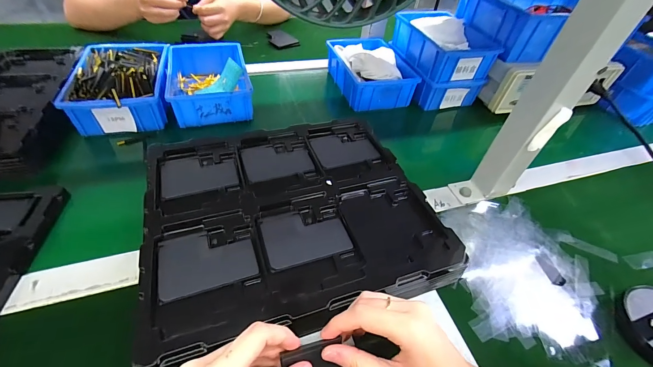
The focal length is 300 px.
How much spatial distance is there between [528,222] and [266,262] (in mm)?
372

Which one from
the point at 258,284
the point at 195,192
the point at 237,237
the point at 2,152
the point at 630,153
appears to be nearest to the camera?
the point at 258,284

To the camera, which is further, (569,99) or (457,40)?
(457,40)

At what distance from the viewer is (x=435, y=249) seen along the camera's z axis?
1.080 ft

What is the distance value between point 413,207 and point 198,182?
272mm

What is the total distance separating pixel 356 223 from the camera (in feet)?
1.148

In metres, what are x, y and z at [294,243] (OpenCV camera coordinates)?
(-0.035, 0.065, 0.326)

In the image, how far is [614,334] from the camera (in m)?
0.327

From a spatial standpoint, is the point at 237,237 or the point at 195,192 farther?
the point at 195,192

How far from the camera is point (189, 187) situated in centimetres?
37.4

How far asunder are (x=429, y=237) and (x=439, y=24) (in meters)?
0.507

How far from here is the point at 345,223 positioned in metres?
0.348

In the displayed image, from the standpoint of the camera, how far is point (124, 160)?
51.9 centimetres

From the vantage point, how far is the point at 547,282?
36.3 centimetres

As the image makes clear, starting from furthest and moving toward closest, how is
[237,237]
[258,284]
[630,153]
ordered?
[630,153]
[237,237]
[258,284]

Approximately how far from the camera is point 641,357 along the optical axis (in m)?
0.315

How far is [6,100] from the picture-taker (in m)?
0.492

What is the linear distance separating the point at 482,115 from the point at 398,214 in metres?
0.419

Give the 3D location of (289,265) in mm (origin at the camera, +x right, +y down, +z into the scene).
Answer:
(-38, 84, 307)

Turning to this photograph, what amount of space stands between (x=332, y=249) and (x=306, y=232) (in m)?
0.036

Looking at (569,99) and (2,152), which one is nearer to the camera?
(569,99)

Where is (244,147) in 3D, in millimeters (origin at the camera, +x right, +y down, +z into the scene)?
(-116, -50, 426)

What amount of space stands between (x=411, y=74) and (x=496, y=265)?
1.319ft
